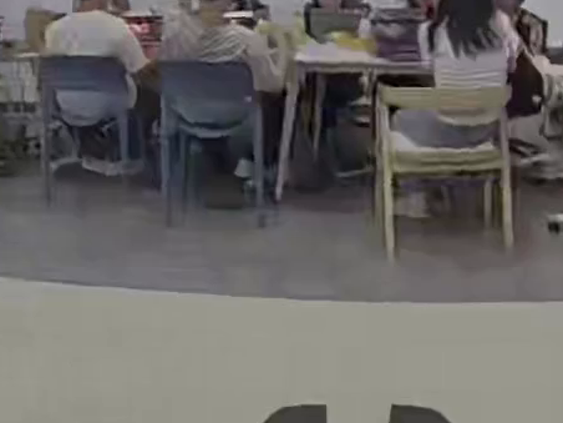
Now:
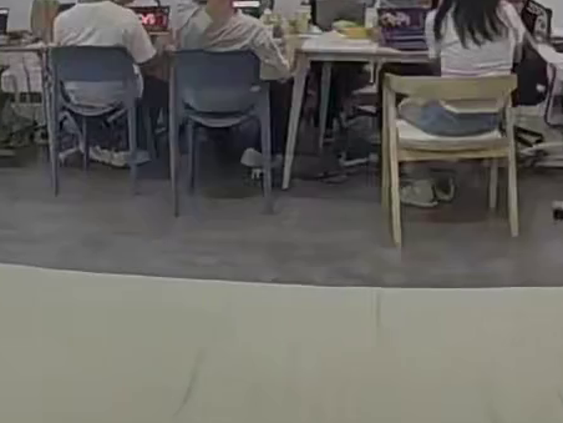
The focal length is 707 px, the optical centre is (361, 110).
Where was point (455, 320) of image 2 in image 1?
[445, 335]
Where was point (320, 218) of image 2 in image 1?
[314, 230]
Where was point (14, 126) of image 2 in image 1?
[7, 136]
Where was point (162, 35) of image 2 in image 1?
[155, 45]
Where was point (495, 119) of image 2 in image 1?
[489, 130]
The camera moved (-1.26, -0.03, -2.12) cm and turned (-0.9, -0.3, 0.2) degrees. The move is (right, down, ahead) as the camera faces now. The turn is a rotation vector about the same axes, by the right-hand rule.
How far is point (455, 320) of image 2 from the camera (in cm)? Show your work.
Same point in image 1: (445, 335)
Lens distortion: too large to triangulate
Depth ≈ 125.0 cm
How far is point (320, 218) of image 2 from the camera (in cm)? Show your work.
Same point in image 1: (314, 230)
Lens distortion: small
Without the rotation = (314, 230) rotated by (0.9, 0.3, -0.2) degrees = (318, 219)
Disparity in x = 318 − 320 = -2 px, too small to triangulate
Depth ≈ 329.3 cm
